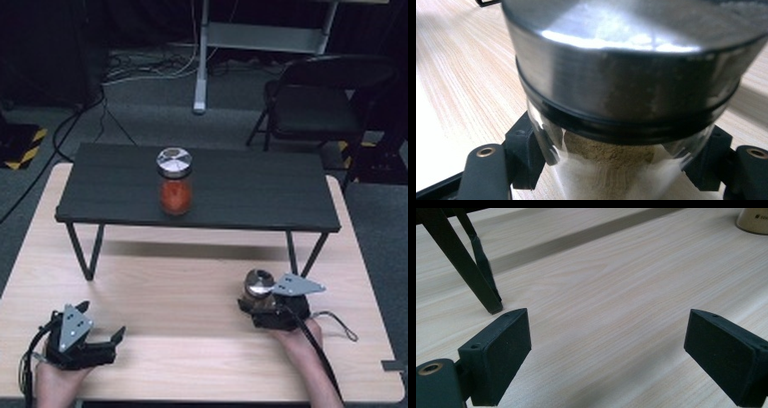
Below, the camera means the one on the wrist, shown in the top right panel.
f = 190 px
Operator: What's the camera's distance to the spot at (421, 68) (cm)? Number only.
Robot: 21.1
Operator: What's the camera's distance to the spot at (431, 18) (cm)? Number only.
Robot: 30.2
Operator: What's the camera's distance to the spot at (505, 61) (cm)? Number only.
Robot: 21.7
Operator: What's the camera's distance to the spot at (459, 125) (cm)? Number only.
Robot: 15.5
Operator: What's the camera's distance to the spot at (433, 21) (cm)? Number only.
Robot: 29.5
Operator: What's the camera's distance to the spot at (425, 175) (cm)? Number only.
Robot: 12.6
